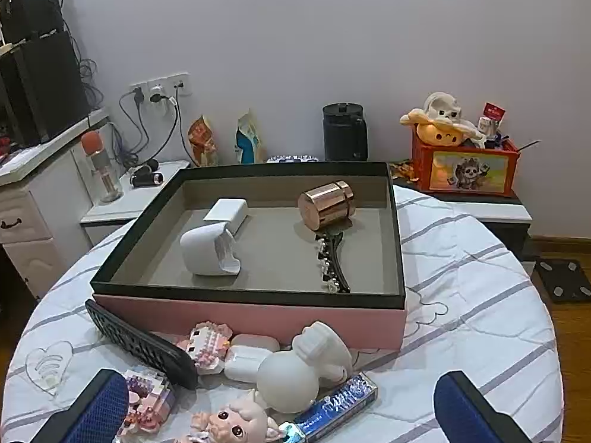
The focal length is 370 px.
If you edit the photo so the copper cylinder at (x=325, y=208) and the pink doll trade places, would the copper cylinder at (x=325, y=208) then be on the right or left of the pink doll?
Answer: Left.
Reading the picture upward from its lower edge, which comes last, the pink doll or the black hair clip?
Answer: The black hair clip.
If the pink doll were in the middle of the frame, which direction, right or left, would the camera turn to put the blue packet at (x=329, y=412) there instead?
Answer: Right.
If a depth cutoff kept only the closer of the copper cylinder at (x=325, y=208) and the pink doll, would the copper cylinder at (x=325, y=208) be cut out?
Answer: Yes.
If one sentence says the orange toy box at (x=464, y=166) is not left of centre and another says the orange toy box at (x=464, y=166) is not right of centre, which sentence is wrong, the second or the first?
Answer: The second.
